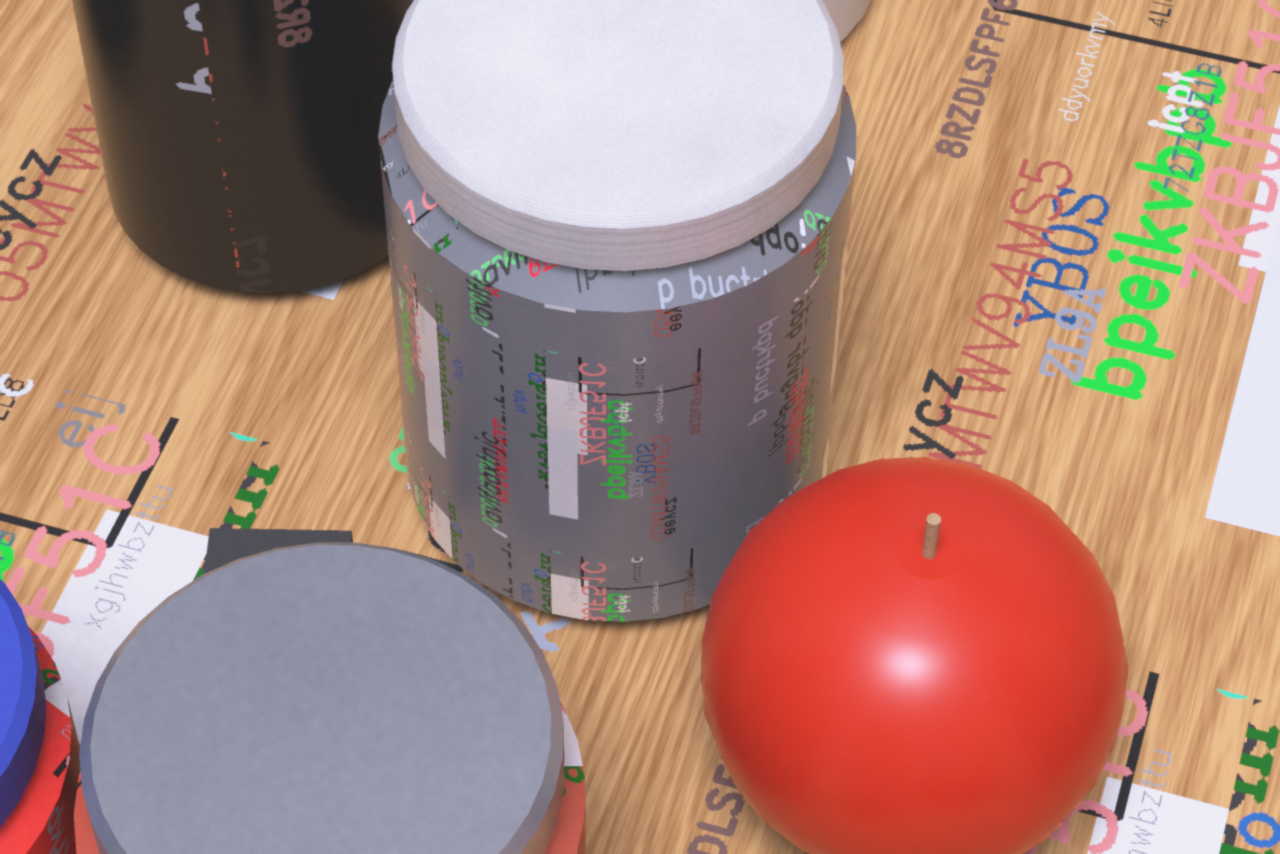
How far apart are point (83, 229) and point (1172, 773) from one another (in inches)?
10.62

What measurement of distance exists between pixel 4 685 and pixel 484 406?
4.57 inches

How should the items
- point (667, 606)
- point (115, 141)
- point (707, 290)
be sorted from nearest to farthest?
1. point (707, 290)
2. point (667, 606)
3. point (115, 141)

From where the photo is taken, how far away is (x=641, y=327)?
0.534 meters

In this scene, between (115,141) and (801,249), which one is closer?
(801,249)

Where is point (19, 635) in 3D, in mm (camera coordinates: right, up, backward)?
(-101, -34, -491)

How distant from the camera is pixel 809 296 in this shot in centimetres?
55.4

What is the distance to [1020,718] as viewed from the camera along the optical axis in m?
0.526

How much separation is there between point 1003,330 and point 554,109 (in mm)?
163

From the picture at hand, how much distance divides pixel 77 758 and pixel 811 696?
0.417 ft

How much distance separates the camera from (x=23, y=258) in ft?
2.204

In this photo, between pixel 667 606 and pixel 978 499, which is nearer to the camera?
pixel 978 499

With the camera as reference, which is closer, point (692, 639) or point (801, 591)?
point (801, 591)

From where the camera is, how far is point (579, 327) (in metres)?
0.534

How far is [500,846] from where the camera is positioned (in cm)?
46.6

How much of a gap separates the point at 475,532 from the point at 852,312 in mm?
113

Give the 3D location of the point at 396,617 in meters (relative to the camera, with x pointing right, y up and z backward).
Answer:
(-0.040, -0.031, -0.493)

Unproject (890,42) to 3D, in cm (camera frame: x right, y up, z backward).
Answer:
(6.0, 9.1, -71.7)

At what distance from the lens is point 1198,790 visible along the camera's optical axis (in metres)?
0.588

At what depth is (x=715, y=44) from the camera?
0.543 meters

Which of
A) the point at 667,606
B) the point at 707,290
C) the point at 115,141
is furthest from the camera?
the point at 115,141

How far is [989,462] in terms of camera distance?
0.638 m

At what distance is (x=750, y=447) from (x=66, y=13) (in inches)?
9.40
